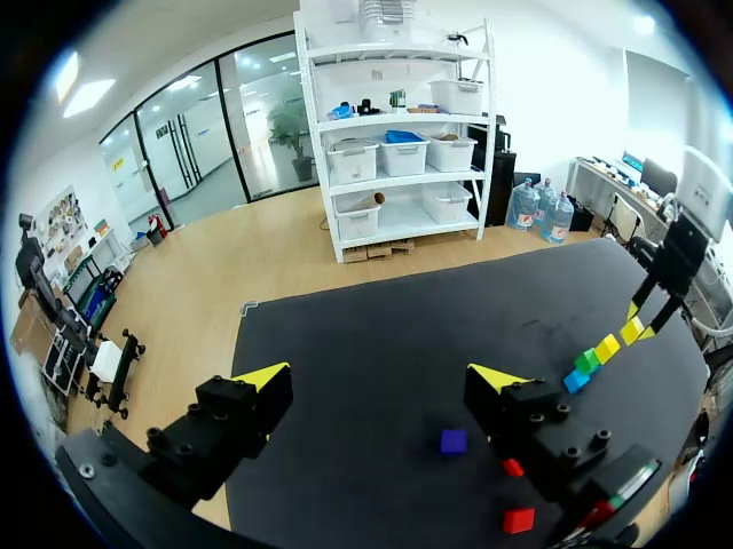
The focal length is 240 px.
Input: Let me know how far beyond pixel (219,397) pixel (381,260) sits along the viewing direction.
1. 18 cm
2. 79 cm
3. 38 cm
4. 165 cm
Output: 4.
Input: Pixel (361,269) is how far from the camera?
1. 166 cm
2. 621 cm
3. 1201 cm
4. 321 cm
Output: 1.
Input: Measure how much further back pixel (237,321) is relative to pixel (396,427).
1. 109 cm
2. 31 cm
3. 58 cm
4. 207 cm
Output: 1.
Input: What's nearer the camera in this picture, pixel (397,459) or pixel (218,325)?
1. pixel (218,325)
2. pixel (397,459)
Output: 2.
